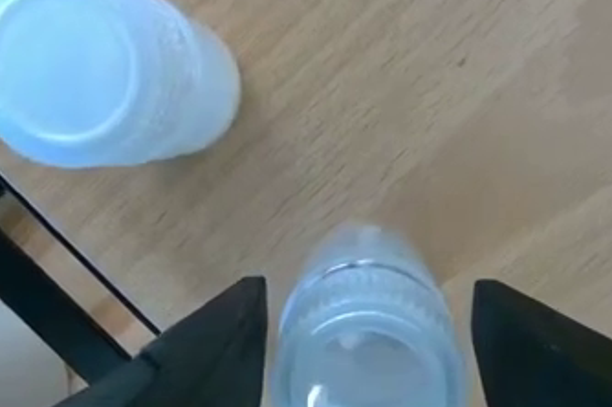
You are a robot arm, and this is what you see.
Prompt: A puck slides from the white bottle at x=105, y=79 horizontally toward the left border of the image. Will it go over the image's central vertical line?
(A) yes
(B) no
Response: (B) no

Prompt: If this photo were flipped horizontally, would the white bottle at x=105, y=79 appear on the right or left side of the gripper?
(A) right
(B) left
Response: (A) right

